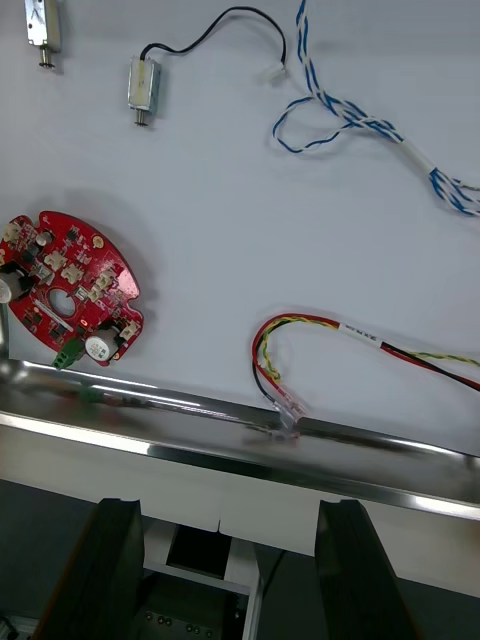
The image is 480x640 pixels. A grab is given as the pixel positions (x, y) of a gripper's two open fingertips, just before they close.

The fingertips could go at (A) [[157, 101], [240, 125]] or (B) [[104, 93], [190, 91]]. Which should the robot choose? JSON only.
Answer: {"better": "B", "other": "finger_hits_object"}

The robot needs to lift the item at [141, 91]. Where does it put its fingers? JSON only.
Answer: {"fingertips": [[111, 90], [180, 97]]}

